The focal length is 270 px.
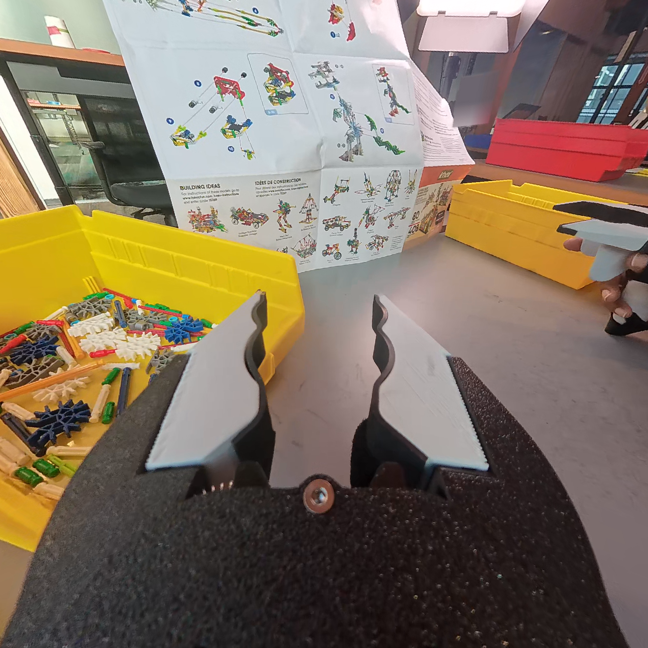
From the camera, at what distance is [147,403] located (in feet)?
0.247

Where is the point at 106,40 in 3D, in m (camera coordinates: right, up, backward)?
(-1.913, 2.495, -2.391)

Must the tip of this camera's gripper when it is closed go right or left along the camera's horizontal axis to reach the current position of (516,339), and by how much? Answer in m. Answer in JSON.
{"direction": "right", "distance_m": 0.231}

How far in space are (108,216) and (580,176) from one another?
908 mm

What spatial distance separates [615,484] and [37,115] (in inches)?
225.22

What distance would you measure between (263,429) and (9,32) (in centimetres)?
394.0

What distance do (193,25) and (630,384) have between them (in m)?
0.587

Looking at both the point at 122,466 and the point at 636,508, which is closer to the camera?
the point at 122,466

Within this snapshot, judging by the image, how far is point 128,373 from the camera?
0.238 metres

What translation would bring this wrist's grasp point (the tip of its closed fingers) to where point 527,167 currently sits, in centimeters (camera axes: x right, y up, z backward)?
(52.0, 38.4, -54.2)

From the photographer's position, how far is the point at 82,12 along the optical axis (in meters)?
2.250

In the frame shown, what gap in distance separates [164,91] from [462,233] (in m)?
0.539

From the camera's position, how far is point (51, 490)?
0.166 metres

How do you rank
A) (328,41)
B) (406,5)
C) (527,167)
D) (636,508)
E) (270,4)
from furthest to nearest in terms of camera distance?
(527,167)
(406,5)
(328,41)
(270,4)
(636,508)

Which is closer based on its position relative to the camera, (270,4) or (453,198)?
(270,4)

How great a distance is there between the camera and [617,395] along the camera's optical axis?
0.870ft

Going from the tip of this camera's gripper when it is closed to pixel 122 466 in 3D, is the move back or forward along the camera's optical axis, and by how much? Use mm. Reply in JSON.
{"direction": "back", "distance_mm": 92}

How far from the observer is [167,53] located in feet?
0.909

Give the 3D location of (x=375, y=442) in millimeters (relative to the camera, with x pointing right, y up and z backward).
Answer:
(15, -33, -76)

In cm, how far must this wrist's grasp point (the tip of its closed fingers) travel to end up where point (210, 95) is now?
29.5

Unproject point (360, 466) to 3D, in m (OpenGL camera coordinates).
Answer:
(0.027, -0.103, -0.196)

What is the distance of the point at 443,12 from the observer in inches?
21.93

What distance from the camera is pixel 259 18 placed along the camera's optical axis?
316 millimetres

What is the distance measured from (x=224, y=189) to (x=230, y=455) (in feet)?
0.994

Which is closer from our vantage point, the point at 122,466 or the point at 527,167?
the point at 122,466

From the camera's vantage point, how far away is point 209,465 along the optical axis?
6.1cm

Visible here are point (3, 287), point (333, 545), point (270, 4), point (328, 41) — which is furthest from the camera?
point (328, 41)
